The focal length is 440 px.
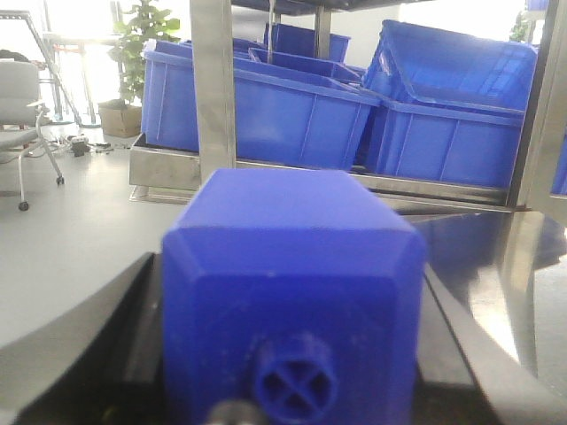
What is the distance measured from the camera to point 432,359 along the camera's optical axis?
7.7cm

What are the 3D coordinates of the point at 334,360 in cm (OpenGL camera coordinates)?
(1.0, -2.7, -7.1)

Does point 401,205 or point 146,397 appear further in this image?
point 401,205

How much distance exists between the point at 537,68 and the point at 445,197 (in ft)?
0.93

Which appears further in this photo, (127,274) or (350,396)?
(127,274)

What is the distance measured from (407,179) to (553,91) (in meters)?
0.29

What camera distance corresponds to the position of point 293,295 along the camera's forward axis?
0.226ft

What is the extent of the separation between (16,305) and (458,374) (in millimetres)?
1883

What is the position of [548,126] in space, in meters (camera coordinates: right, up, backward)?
(0.512, 0.125, -0.822)

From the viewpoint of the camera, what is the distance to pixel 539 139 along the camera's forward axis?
2.727 ft

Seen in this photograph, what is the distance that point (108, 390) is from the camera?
76 mm

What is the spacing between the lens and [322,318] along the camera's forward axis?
7.0cm

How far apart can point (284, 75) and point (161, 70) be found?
324 millimetres

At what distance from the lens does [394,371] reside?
0.07m

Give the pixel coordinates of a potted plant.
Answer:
(146,35)

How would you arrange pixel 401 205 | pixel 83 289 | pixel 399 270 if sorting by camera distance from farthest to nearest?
1. pixel 83 289
2. pixel 401 205
3. pixel 399 270

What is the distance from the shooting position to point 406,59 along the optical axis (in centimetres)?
112.2

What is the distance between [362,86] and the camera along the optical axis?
985 mm
